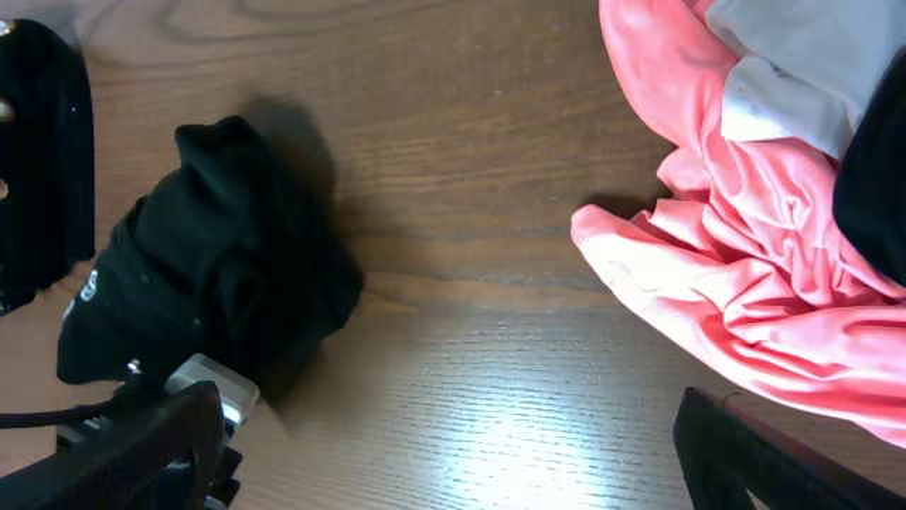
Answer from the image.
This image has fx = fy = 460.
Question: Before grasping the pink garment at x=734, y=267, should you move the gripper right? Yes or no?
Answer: Yes

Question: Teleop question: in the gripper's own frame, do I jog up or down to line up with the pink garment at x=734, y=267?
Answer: down

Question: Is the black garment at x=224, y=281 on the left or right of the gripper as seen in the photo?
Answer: left

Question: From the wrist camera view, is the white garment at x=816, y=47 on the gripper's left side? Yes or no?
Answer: No

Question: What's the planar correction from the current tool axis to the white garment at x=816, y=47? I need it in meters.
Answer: right: 0.145 / up: 0.070

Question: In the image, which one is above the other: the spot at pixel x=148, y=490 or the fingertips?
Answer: The fingertips

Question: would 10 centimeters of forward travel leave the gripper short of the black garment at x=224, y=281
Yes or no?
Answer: Yes

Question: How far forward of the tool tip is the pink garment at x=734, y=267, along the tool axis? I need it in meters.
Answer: 0.114

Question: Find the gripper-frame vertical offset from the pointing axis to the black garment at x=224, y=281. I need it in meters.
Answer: down: 0.059

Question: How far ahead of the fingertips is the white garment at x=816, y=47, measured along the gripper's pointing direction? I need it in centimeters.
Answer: 12.7

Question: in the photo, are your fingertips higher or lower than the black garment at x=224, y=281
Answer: Lower

